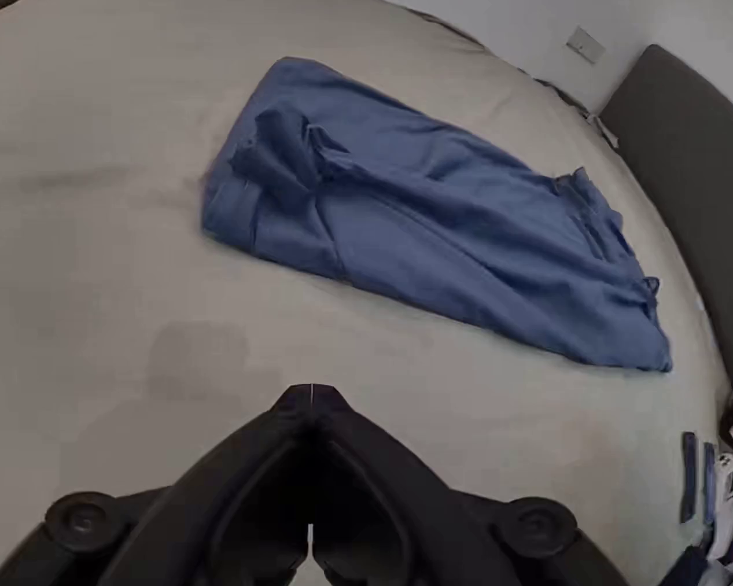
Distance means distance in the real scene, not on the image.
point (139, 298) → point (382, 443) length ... 15.3 centimeters
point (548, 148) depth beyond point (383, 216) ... 30.3 centimeters
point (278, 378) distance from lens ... 17.0 centimeters
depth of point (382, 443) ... 8.2 centimeters
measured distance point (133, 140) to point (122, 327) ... 16.0 centimeters
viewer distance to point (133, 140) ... 19.5 centimeters
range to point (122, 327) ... 14.4 centimeters
